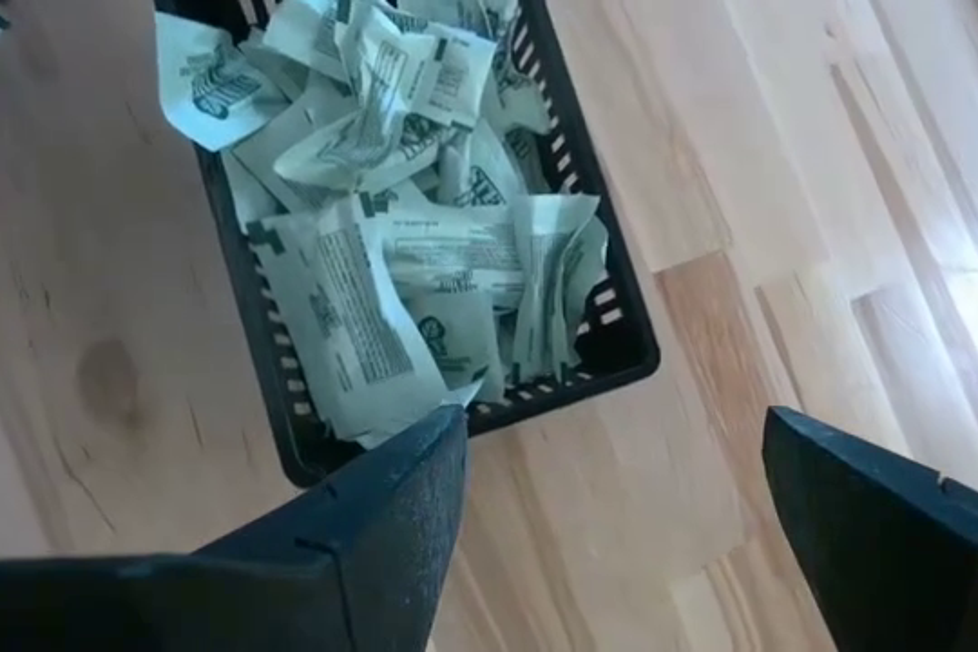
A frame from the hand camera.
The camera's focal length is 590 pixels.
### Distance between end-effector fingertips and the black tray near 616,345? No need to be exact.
3 inches

